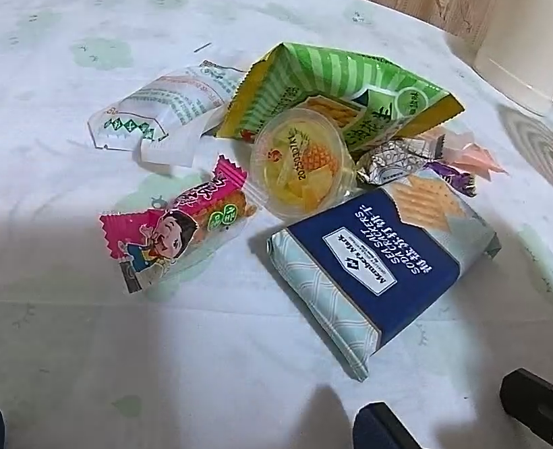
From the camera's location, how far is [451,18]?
0.94 meters

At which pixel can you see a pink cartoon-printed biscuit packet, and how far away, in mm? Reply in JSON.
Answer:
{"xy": [181, 226], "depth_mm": 138}

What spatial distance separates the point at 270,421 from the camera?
4.54 inches

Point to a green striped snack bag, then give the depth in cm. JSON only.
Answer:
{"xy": [336, 96], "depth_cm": 15.6}

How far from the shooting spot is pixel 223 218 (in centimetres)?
15.4

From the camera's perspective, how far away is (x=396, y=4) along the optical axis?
95.2 cm

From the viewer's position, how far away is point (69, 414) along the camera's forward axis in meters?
0.10

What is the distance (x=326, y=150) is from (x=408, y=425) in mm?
106

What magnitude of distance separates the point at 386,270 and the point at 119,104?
5.67 inches

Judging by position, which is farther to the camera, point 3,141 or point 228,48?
point 228,48

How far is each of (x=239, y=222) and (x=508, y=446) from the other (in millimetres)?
142

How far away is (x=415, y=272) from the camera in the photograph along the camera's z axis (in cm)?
15.6

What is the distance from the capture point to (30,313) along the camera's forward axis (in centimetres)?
11.8

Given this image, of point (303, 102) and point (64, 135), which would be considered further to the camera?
point (64, 135)

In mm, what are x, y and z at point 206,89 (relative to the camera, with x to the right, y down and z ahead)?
(-31, -66, 193)

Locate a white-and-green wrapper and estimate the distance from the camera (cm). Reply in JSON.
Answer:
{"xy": [160, 111], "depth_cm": 18.2}

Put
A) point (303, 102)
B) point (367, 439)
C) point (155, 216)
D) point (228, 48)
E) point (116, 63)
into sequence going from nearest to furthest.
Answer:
point (367, 439), point (155, 216), point (303, 102), point (116, 63), point (228, 48)

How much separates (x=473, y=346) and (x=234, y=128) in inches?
5.82

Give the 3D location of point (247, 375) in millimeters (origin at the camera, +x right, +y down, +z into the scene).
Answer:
(-8, 47, 124)

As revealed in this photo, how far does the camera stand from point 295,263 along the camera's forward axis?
14.6 centimetres

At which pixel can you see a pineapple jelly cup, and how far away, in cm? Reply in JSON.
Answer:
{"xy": [303, 158], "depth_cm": 17.1}
